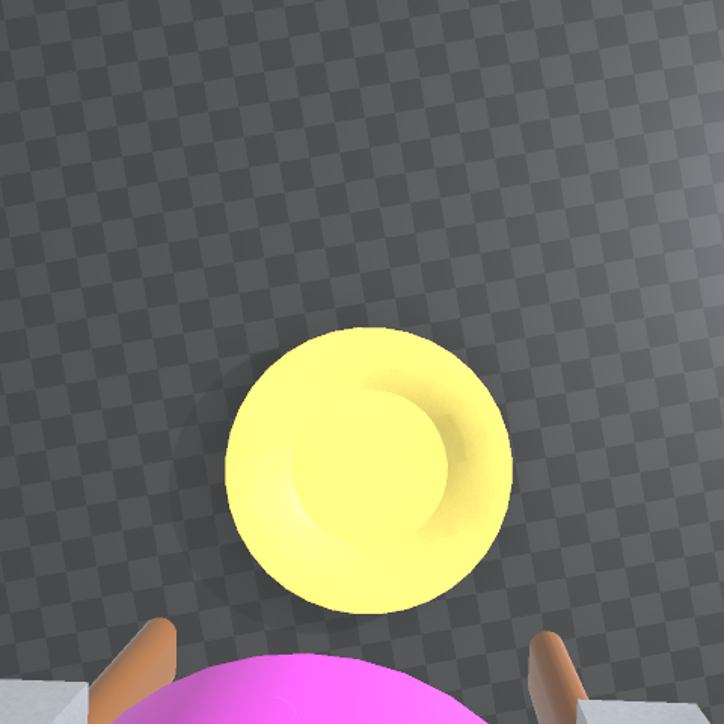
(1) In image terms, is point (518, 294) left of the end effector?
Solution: no
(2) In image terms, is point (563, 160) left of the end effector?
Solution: no
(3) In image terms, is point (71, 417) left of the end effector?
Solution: yes
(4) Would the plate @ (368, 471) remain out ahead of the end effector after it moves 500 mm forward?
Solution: no
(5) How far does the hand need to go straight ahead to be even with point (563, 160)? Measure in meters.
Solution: About 0.274 m.
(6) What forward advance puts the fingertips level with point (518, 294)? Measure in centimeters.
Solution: Approximately 26.9 cm.
